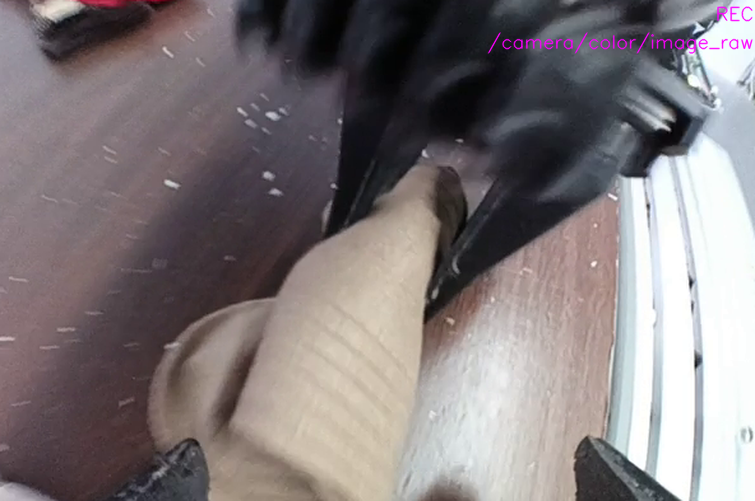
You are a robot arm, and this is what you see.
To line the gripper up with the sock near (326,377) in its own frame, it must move 26 millimeters up.
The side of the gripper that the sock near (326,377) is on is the left.
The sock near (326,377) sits 87 millimeters from the camera.
